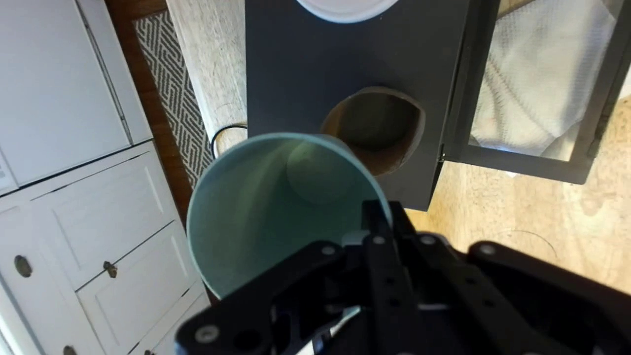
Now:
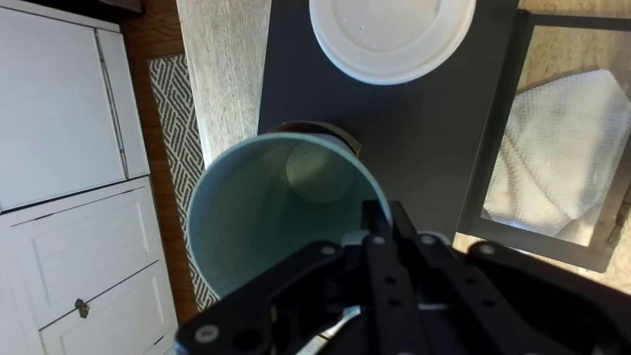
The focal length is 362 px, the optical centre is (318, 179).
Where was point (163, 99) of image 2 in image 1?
[155, 61]
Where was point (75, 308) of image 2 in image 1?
[104, 270]
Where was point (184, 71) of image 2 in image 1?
[171, 28]
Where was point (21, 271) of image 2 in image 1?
[49, 240]
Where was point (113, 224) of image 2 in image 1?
[125, 190]
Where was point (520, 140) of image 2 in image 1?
[504, 65]
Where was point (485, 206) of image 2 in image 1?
[472, 133]
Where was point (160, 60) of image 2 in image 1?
[146, 19]
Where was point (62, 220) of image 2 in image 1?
[77, 190]
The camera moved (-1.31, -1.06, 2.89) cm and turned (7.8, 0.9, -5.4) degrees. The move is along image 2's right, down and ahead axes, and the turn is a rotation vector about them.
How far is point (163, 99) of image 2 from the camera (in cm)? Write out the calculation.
Same point in image 1: (155, 61)
Lens distortion: small
Corrected for the turn = (155, 61) rotated by (-7.8, -0.9, 5.4) degrees = (163, 98)
Shift in y = 98 - 99 = -1 px, too small to triangulate
Depth ~ 156.5 cm
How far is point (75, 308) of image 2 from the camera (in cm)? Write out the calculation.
Same point in image 1: (104, 270)
Lens distortion: small
Corrected for the turn = (104, 270) rotated by (-7.8, -0.9, 5.4) degrees = (77, 303)
Shift in y = 303 - 308 = -5 px, too small to triangulate
Depth ~ 134.4 cm
